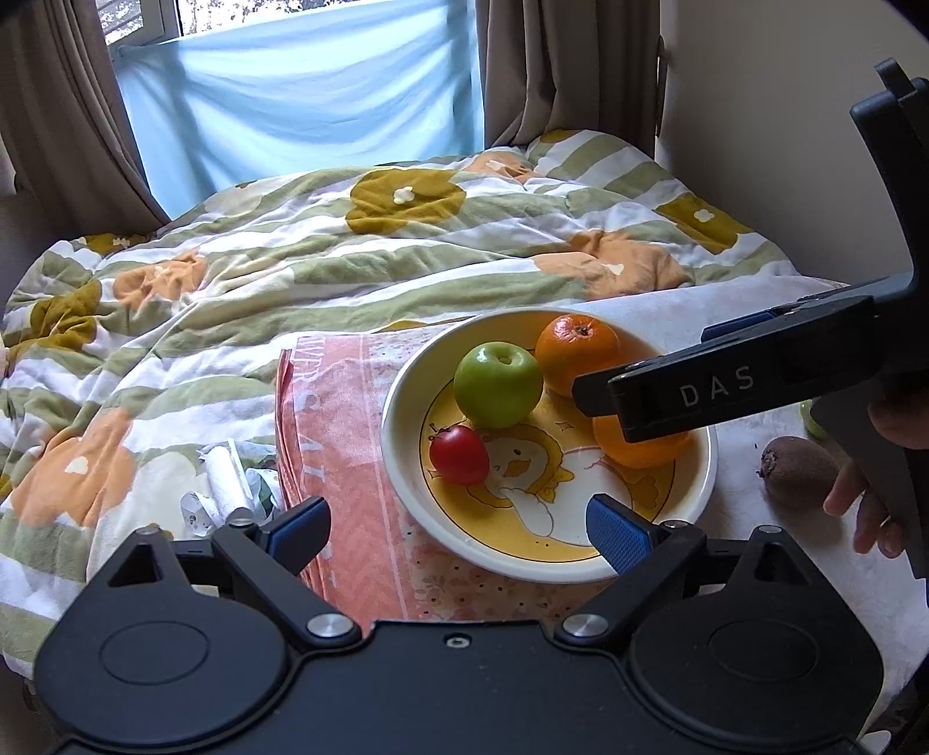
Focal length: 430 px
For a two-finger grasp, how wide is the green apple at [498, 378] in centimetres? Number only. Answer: 5.2
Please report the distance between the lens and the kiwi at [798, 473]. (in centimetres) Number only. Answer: 20.5
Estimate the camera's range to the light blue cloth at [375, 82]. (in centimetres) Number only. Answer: 109.6
